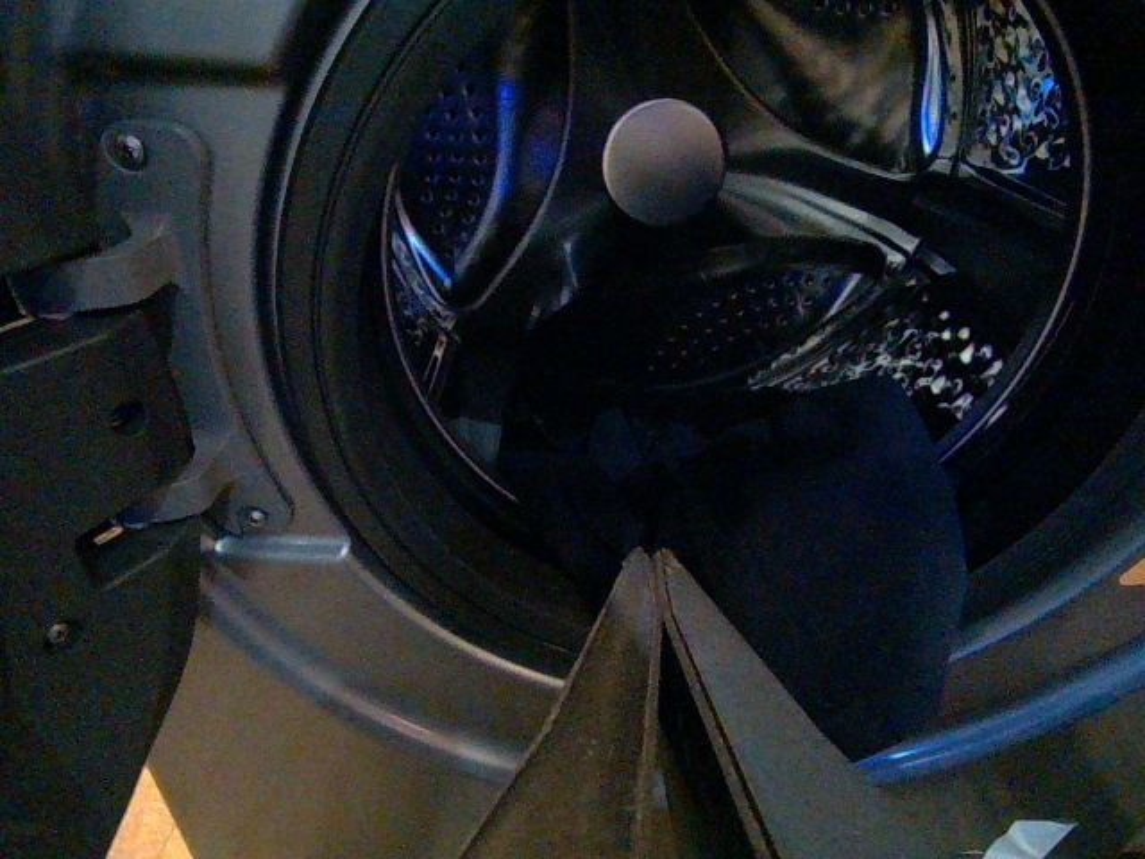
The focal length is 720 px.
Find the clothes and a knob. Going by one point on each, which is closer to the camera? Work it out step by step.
Clothes: at (823, 539), depth ~ 32.4 cm
Knob: at (662, 161), depth ~ 63.4 cm
Depths: 32.4 < 63.4
Closer to the camera: clothes
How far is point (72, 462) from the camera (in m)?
0.207
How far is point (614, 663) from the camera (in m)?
0.074
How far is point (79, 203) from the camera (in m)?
0.203
